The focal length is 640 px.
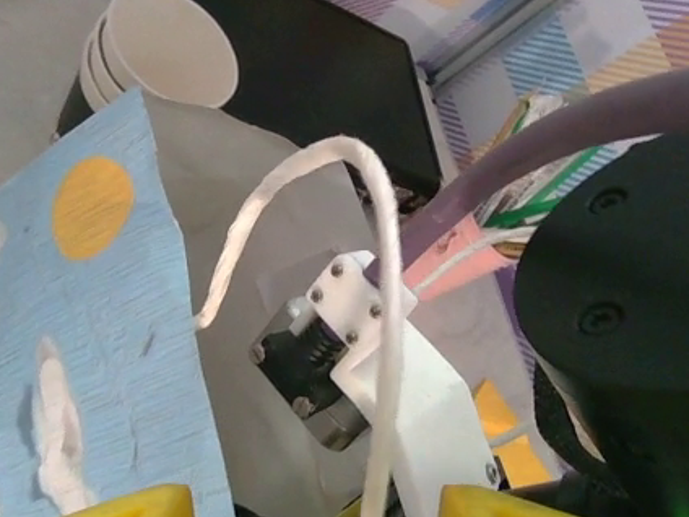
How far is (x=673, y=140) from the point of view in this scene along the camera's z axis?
106 mm

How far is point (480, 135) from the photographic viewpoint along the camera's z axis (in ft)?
2.962

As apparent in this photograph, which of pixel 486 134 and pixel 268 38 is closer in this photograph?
pixel 268 38

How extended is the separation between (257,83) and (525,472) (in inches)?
18.94

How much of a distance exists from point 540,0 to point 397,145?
325 mm

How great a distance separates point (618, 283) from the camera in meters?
0.093

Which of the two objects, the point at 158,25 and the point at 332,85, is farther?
the point at 332,85

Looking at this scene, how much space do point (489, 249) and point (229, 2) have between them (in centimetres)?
32.1

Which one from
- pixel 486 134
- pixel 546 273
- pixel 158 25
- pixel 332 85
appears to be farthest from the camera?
pixel 486 134

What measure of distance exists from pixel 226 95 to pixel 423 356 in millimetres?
274

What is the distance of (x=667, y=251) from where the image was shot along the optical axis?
9.2cm

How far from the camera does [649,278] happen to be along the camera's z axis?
0.090m

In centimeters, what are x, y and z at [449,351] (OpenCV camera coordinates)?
(11.0, 9.9, 68.0)

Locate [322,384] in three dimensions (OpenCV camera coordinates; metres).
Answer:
(-0.006, 0.033, 0.166)

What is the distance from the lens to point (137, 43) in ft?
1.215

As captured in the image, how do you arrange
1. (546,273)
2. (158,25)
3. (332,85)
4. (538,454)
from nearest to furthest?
(546,273) → (158,25) → (332,85) → (538,454)

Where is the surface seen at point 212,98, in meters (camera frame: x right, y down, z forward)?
(-0.082, -0.099, 0.393)

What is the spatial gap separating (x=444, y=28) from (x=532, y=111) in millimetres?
349

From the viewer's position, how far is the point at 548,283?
0.101 meters

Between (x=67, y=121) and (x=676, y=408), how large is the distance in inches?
16.81

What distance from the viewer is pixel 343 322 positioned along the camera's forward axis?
0.521 ft

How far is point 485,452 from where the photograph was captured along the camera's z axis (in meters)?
0.180

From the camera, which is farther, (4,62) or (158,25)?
(4,62)
